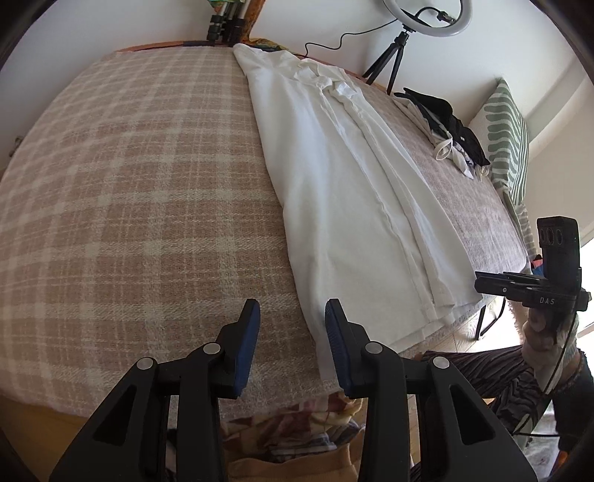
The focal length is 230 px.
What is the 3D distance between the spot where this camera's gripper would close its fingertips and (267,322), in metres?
0.018

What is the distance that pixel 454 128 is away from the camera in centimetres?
37.7

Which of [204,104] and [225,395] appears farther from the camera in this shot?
[204,104]

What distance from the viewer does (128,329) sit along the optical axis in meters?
0.099

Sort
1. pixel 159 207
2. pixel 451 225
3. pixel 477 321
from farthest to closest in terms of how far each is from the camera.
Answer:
pixel 477 321
pixel 451 225
pixel 159 207

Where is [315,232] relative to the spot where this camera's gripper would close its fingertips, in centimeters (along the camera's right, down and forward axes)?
(1.5, -4.4, 2.4)

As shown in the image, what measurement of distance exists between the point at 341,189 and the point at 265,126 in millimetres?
101

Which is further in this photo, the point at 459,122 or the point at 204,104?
the point at 459,122

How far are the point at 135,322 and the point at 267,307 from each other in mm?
82

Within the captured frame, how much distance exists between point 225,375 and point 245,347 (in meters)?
0.018

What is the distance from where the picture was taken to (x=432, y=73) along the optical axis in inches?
19.53

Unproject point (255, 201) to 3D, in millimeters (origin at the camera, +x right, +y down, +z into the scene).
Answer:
(-28, -33, 166)

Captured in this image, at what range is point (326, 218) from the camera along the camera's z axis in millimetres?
169

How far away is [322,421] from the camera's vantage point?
1.312 feet

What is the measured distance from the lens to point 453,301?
0.567 feet

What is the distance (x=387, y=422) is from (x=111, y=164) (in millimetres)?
233

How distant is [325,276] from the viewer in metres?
0.146

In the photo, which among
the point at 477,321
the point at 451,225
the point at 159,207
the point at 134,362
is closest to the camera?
the point at 134,362

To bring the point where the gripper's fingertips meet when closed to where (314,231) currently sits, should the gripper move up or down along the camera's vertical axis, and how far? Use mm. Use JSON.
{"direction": "up", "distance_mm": 44}

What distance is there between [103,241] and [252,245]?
0.107 m

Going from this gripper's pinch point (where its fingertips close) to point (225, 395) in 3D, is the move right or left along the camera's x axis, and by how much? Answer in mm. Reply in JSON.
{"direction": "left", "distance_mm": 23}

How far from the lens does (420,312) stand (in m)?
0.163

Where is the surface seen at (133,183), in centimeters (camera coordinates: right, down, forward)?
(-12.2, -4.7, 13.9)

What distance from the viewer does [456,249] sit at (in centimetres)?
21.8

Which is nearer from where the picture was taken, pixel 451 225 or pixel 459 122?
pixel 451 225

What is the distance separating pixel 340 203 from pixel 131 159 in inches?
7.23

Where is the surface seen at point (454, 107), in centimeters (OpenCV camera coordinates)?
(66.8, -56.8, 63.0)
